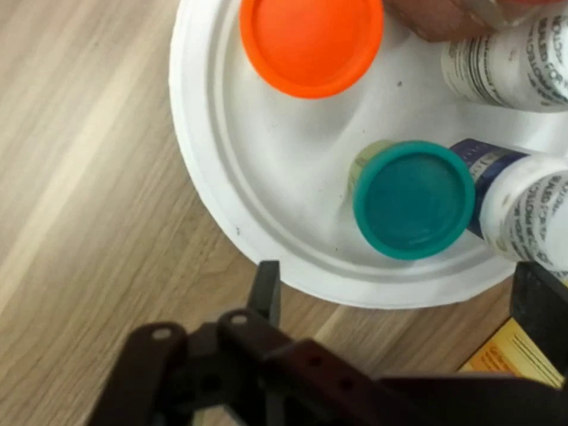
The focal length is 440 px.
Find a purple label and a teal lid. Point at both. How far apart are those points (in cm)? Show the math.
Purple label: at (486, 158), depth ~ 18.9 cm
Teal lid: at (415, 186), depth ~ 18.2 cm
Offset across the image ~ 3.5 cm
Depth offset = 18.9 - 18.2 = 0.7 cm
Distance = sqrt(offset across the image**2 + depth offset**2) = sqrt(3.5**2 + 0.7**2) = 3.6 cm
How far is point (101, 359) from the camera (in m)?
0.248
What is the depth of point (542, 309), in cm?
13.9
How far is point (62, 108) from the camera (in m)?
0.205
